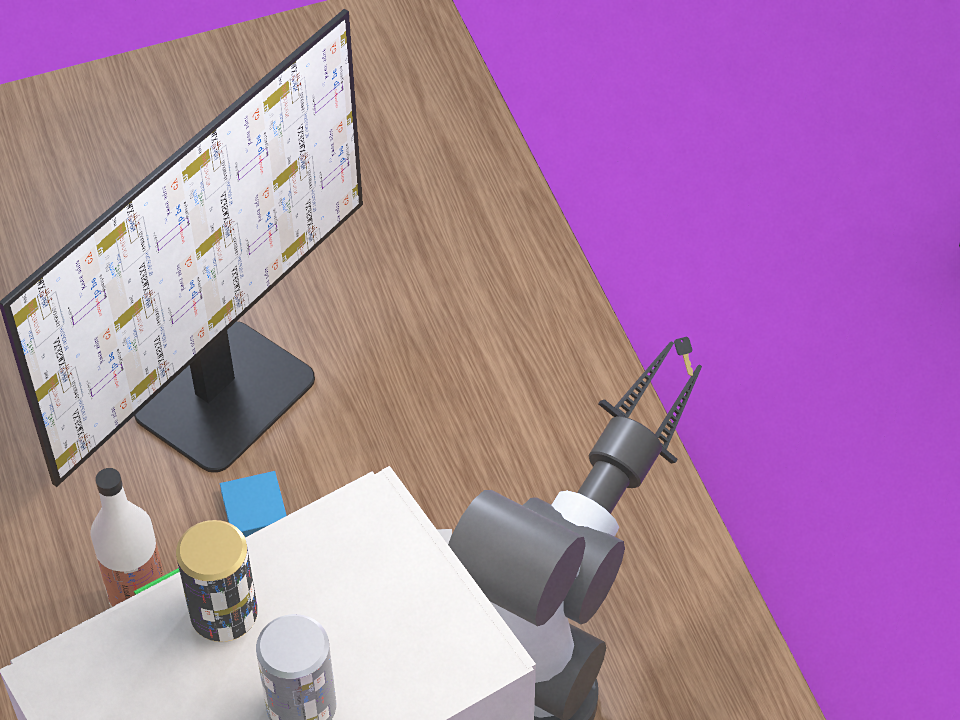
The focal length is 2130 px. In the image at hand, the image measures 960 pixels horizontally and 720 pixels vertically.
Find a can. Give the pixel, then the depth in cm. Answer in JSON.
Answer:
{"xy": [296, 669], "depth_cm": 190.2}

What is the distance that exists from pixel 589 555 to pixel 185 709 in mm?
578

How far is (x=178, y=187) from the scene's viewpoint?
2.605 metres

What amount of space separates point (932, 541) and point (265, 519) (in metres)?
1.527

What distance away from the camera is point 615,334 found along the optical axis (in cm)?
305.2

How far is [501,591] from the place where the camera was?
2.258 meters

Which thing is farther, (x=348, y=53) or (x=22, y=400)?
(x=22, y=400)

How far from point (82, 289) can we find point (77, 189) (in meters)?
0.708

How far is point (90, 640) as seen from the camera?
2.060 m

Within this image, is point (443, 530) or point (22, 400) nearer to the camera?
point (443, 530)

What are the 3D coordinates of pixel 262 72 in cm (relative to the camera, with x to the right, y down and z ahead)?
(-34.4, -45.4, 336.8)

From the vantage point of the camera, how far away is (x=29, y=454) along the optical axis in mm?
2931

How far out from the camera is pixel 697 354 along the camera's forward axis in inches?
162.90

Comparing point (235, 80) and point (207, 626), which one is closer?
point (207, 626)

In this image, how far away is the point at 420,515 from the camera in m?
2.144

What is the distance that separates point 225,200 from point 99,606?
21.97 inches

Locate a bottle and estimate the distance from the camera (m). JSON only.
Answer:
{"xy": [123, 541], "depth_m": 2.606}

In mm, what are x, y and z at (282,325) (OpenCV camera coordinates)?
(-284, -50, 3064)

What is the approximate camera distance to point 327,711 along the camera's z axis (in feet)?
6.498
